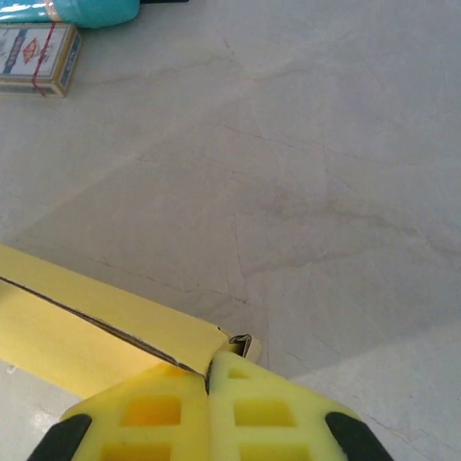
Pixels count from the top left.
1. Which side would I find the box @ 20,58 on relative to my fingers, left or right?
left
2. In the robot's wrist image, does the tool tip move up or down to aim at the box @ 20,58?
up
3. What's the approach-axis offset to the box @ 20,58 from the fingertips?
approx. 27.0cm
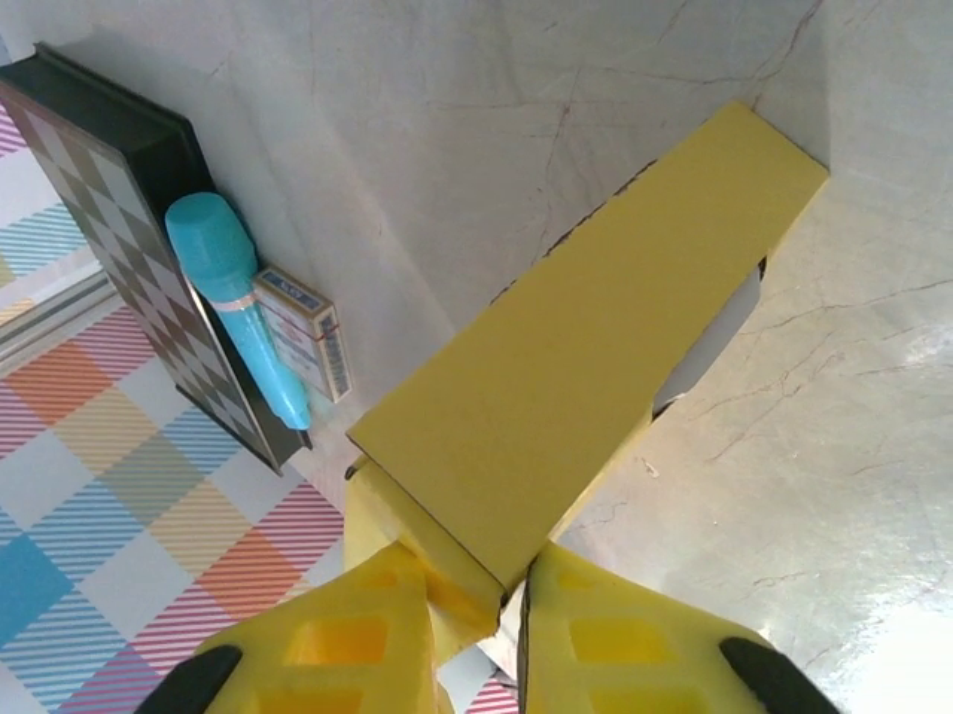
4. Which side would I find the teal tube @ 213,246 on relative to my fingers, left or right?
left
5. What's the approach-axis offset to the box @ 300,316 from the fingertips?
approx. 26.7cm
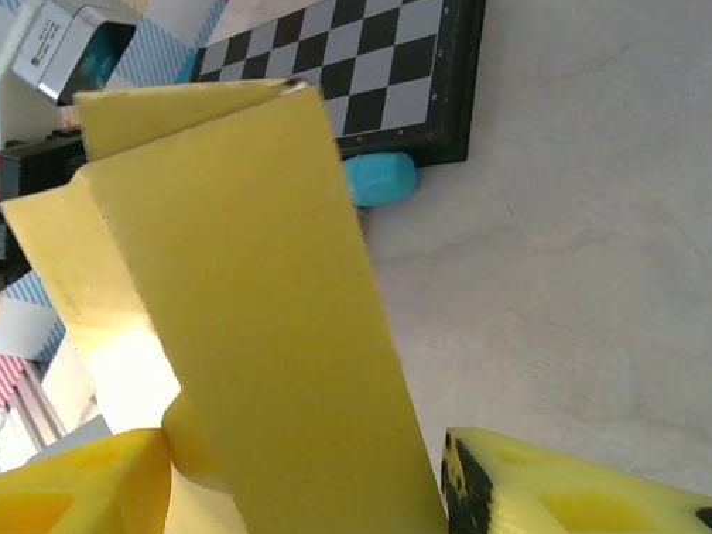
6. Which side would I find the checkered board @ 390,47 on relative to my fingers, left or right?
right
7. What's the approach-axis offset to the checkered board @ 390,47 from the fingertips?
approx. 43.8cm
